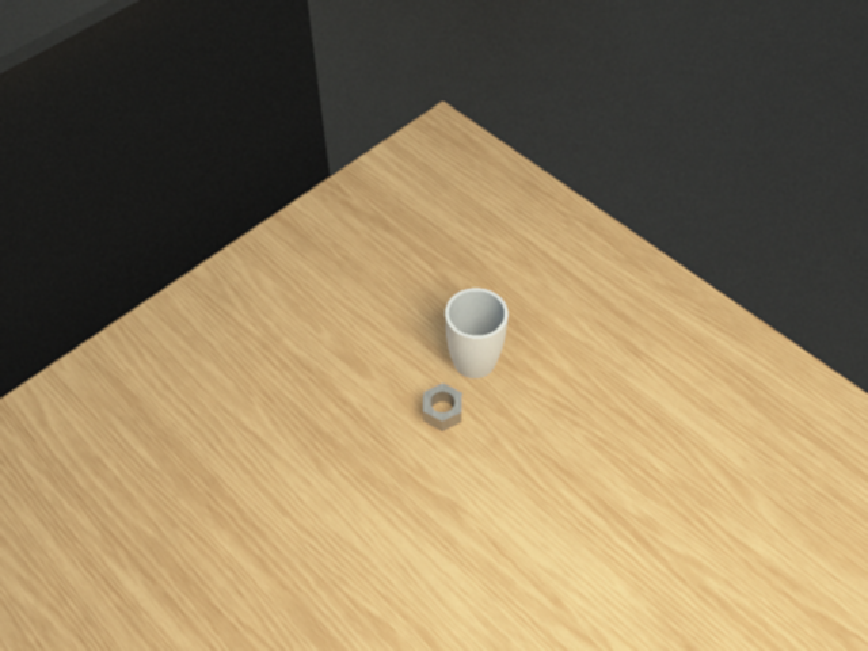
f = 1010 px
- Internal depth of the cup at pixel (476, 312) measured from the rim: 3 inches
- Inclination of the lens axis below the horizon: 54°
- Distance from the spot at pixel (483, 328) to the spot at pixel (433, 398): 3 inches
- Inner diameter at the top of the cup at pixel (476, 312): 2 inches
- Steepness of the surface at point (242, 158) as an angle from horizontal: 90°
